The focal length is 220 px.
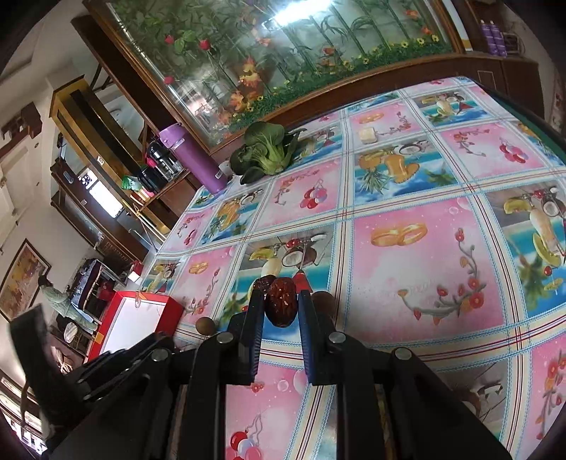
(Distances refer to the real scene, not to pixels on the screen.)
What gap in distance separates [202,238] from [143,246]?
12.380 ft

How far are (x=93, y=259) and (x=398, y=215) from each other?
558.6cm

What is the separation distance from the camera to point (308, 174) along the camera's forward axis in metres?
0.34

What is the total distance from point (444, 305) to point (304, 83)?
130.6 cm

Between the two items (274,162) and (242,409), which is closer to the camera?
(242,409)

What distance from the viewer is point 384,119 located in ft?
1.07

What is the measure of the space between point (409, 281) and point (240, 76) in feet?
4.52

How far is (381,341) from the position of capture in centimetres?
12.8

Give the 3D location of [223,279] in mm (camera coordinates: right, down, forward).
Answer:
(-75, 52, 277)

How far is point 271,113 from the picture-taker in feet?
3.69

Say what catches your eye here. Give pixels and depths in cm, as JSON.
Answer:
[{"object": "date", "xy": [280, 301], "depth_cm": 11.8}, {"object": "fruit-print tablecloth", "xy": [417, 275], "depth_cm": 14.2}]

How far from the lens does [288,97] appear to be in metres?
1.09

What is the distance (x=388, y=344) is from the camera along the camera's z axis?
0.12 metres

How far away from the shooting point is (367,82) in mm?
842

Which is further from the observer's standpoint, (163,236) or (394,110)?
(163,236)

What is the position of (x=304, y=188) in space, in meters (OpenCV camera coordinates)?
(0.036, -0.076, 0.317)

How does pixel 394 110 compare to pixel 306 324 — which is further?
pixel 394 110

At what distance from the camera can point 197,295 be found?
0.932 ft
